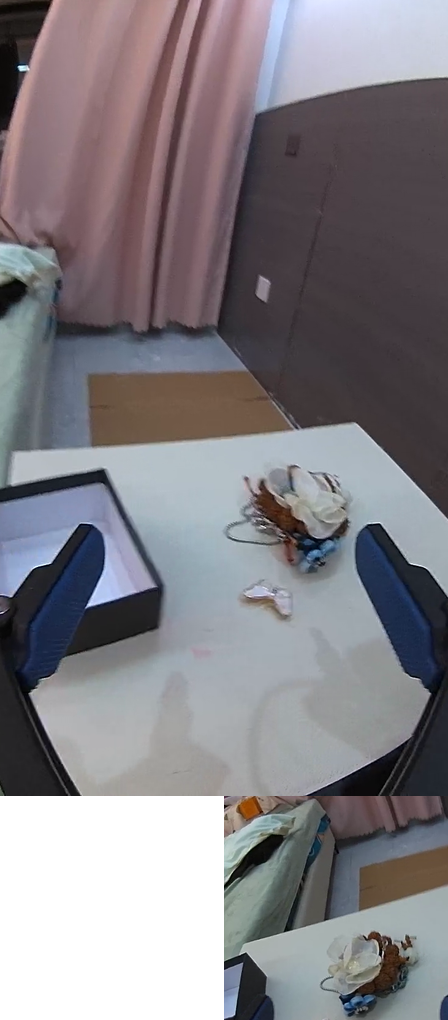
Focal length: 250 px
The spot at pixel <369, 853> — depth? Report lengths in inches.
63.6 inches
distance from the open black box at <225, 999> to the spot at pixel <369, 853>? Report lengths in inches.
55.1 inches
What's the range from the camera to the open black box at <225, 999>? Report lengths in inches.
14.8 inches
